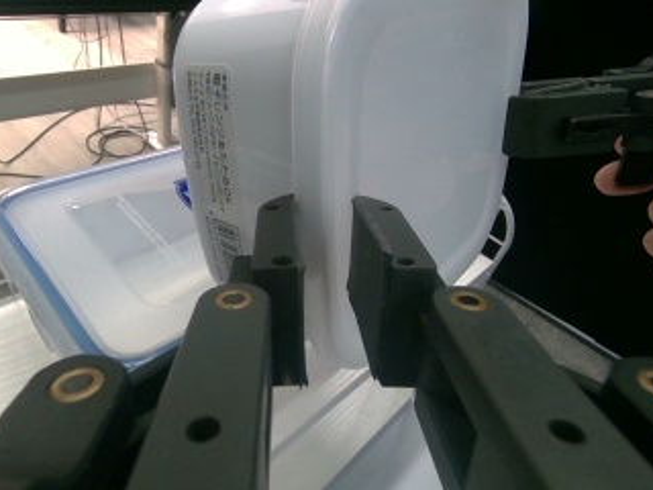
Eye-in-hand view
Along the optical axis, what's the offset from pixel (296, 178) to pixel (341, 435)? -> Roughly 29.7 cm
What is the direct line distance between the blue-edged lid at (98, 254) and pixel (88, 270)? -> Roughly 1.0 cm
Depth to pixel (88, 219), please. -> Roughly 19.6 cm
For this image, is the camera closer to pixel (225, 423) or not, when compared with pixel (568, 92)? -> Yep
For this image, determine the depth of the blue-edged lid at (98, 254). -> Roughly 18.3 cm
In this picture, how far from the camera is pixel (88, 270)? -> Roughly 17.6 cm
What is the distance between the camera and pixel (196, 411)? -> Roughly 5.3 cm
